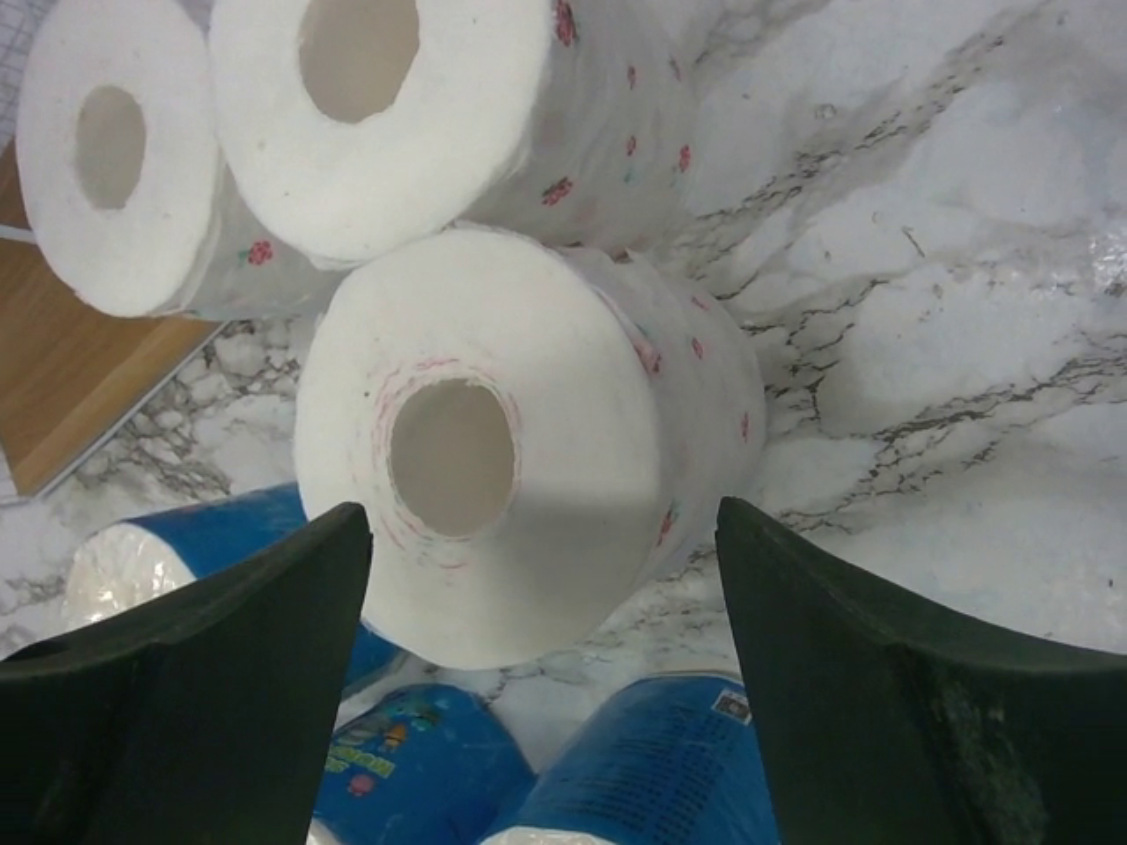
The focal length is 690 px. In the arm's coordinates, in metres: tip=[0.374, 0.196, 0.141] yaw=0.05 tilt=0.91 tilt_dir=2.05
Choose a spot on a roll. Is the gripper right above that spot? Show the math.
Roll: at (537, 414)
Where the gripper would land: (561, 510)
Error right in the image ≈ -0.005 m
Error up in the image ≈ 0.021 m
Image right, in the arm's axes = (cos(yaw), sin(yaw)) = (cos(0.05), sin(0.05)) = (0.999, 0.050)
Image up, in the arm's axes = (-sin(yaw), cos(yaw)) = (-0.050, 0.999)
Move = error right × image right + error up × image up = -0.005 × (0.999, 0.050) + 0.021 × (-0.050, 0.999) = (-0.006, 0.021) m
Goal = tip + move = (0.374, 0.196) + (-0.006, 0.021) = (0.368, 0.217) m
Length of the move = √((-0.006)² + 0.021²) = 0.022 m
Lined up (within 0.02 m)? 0.022 ≥ 0.02, so no
